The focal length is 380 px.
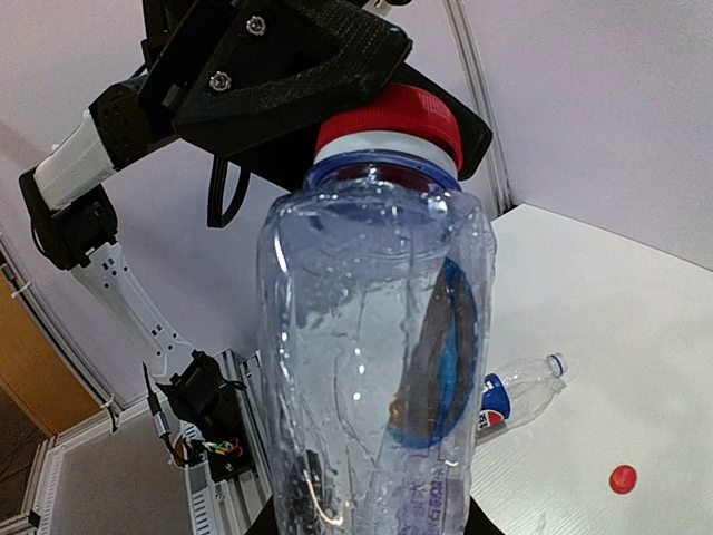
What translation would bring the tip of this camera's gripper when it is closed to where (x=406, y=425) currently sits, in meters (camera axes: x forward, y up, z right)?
(-0.039, 0.027, 0.006)

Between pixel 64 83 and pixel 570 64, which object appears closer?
pixel 64 83

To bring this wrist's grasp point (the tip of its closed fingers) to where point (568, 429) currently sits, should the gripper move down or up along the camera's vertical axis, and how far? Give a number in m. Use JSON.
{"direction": "down", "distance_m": 0.133}

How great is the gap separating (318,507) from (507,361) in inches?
19.54

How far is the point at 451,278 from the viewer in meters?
0.062

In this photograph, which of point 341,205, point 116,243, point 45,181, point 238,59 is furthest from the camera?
point 116,243

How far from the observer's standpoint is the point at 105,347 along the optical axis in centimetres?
65.0

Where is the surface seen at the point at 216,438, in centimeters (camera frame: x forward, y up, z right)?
(50.8, -25.1, -19.5)

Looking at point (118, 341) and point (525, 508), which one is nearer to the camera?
point (525, 508)

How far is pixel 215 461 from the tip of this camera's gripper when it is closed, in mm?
493

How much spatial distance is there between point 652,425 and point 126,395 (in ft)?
2.985

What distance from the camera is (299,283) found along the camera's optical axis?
0.061 meters

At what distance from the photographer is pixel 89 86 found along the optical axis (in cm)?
47.6

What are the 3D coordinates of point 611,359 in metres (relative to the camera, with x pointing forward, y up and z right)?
(0.411, -0.118, 0.342)

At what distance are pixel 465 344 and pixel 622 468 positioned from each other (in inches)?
15.93

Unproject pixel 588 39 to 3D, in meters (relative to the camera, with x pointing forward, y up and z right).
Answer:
(0.472, 0.381, 0.399)

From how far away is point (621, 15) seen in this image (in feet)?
1.314

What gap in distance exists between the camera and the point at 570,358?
44.3cm

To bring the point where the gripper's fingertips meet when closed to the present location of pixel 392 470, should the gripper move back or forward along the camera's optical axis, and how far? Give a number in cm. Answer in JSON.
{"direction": "back", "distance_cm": 4.1}

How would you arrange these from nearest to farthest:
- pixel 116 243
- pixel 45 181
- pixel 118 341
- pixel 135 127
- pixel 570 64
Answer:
pixel 135 127 < pixel 45 181 < pixel 116 243 < pixel 570 64 < pixel 118 341

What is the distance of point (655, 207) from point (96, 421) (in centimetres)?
121.9

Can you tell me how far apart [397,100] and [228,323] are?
2.279ft

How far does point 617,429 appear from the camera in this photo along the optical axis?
33.2 centimetres

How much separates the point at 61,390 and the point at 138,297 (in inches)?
40.72

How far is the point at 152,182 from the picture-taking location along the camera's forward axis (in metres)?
0.576

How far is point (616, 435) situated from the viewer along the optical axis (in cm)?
32.7

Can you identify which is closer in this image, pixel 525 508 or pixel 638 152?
pixel 525 508
